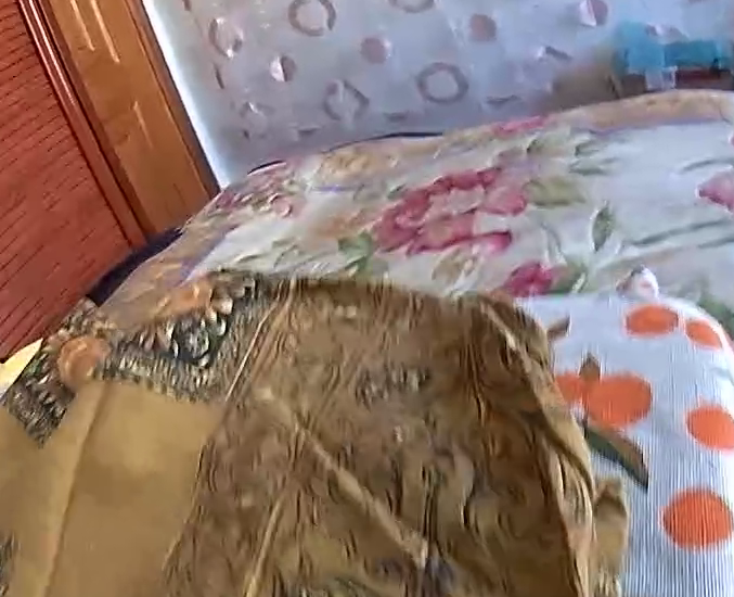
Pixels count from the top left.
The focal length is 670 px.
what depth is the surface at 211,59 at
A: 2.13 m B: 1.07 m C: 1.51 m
A
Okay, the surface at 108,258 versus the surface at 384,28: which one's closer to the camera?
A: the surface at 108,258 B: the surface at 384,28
A
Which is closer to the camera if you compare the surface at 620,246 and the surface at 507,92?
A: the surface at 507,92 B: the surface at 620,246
B
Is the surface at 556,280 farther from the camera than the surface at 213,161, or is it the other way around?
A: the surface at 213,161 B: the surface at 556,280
A
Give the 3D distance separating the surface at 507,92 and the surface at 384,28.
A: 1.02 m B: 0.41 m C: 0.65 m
B
